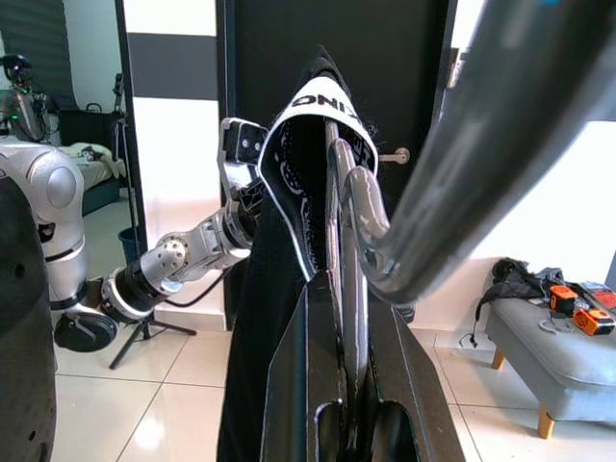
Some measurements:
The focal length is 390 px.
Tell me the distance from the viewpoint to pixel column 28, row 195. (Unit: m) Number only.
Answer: 0.341
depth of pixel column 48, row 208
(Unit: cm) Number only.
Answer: 36.2
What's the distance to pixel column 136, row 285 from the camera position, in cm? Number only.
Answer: 45.3
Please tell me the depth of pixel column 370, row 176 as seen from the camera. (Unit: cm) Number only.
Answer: 7.6
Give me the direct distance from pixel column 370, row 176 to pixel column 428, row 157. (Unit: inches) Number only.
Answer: 0.8
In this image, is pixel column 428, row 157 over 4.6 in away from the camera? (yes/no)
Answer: no
